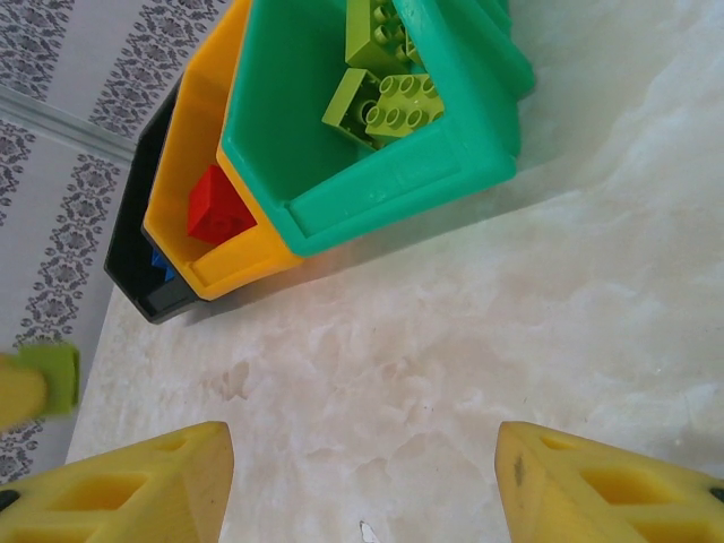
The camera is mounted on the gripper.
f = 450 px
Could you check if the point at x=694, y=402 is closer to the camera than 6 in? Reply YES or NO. YES.
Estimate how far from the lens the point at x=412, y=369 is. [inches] It's roughly 7.5 in from the lens.
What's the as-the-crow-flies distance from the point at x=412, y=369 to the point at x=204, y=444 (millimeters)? Around 123 mm, point to point.
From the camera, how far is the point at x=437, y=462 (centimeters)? The depth is 16.9 cm.
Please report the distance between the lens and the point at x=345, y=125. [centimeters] Estimated at 22.9 cm.
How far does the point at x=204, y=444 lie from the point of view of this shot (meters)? Looks like 0.079 m.
